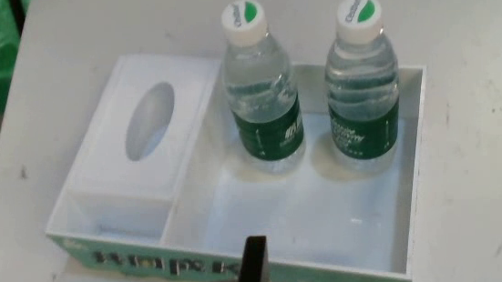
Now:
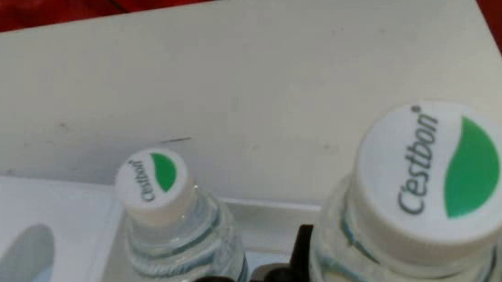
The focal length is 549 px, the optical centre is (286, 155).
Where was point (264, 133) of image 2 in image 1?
[316, 35]
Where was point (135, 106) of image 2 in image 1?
[220, 20]
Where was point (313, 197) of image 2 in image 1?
hidden
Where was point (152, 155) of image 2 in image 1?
[242, 2]
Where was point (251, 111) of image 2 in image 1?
[306, 20]
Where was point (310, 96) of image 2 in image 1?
hidden
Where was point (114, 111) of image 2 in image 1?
[205, 24]
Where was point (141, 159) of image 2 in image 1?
[235, 4]
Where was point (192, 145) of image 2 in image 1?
hidden
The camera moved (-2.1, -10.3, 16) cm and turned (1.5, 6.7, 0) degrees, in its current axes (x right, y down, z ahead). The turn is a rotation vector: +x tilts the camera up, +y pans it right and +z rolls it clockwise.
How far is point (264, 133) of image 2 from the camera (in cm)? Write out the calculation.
Same point in image 1: (316, 35)
Lens distortion: small
Without the rotation = (316, 35) rotated by (-1.5, -6.7, 0) degrees = (252, 50)
Disparity in y = 50 - 133 = -83 px
Pixels from centre = 50 - 155 = -105 px
Depth = (focal length · move down - pixels from centre · move ahead) / disparity = (549 · (-10.3) - (-105) · 16) / (-83) = (-5654.7 - (-1680)) / (-83) = -3974.7 / (-83) = 47.9 cm
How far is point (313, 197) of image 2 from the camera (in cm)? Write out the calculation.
Same point in image 1: hidden, so can't triangulate
Depth ≈ 44.7 cm
